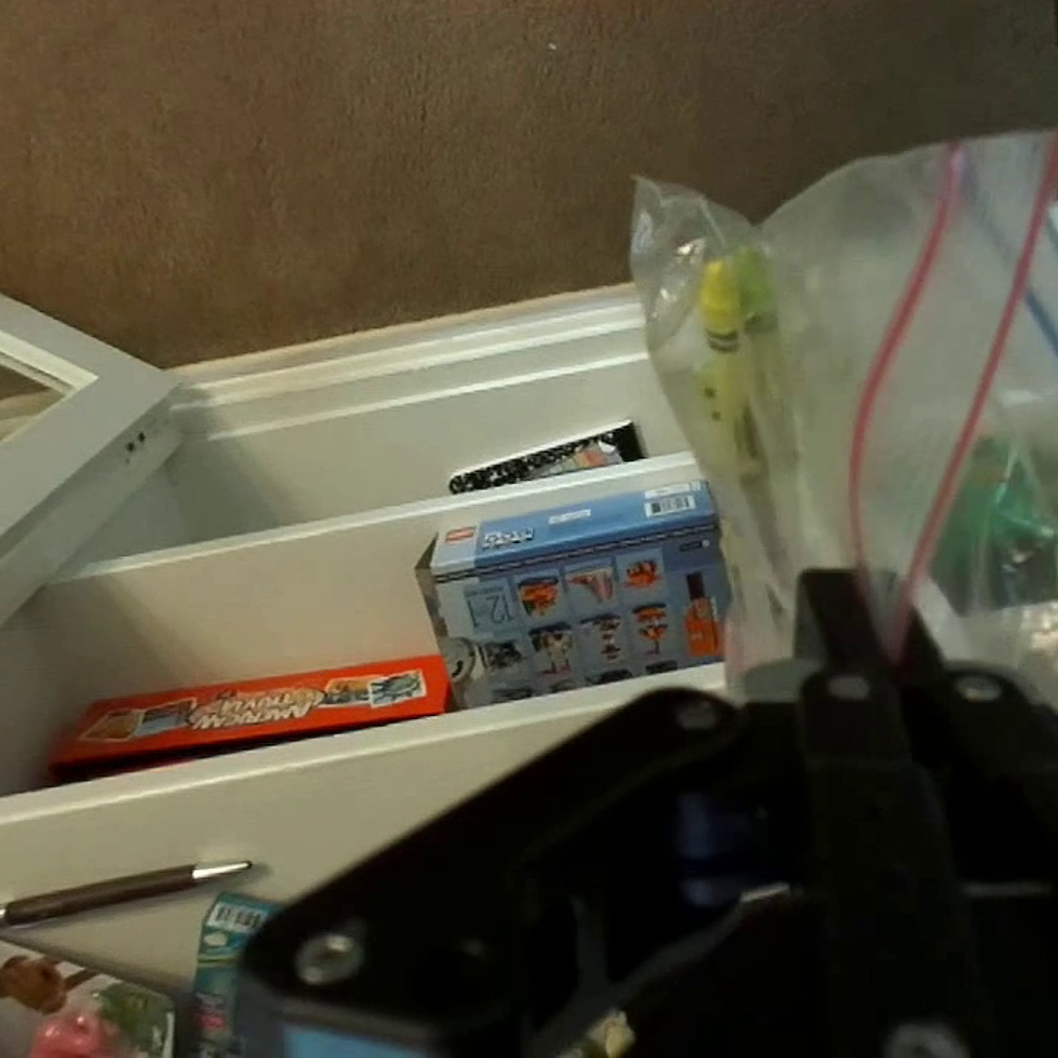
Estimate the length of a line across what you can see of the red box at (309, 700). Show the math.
True size ≈ 27.5 cm
Opposite edges: (62, 740), (449, 679)
Apparent size = √((449 − 62)² + (740 − 679)²) = 392 px
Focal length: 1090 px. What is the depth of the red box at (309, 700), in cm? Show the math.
Depth = focal length × true size / apparent size = 1090 × 27.5 / 392 = 76.5 cm
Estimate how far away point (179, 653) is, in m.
0.797
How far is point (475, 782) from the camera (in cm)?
50.5
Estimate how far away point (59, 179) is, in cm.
105.3
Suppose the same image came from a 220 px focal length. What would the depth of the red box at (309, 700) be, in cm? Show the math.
Depth = focal length × true size / apparent size = 220 × 27.5 / 392 = 15.4 cm
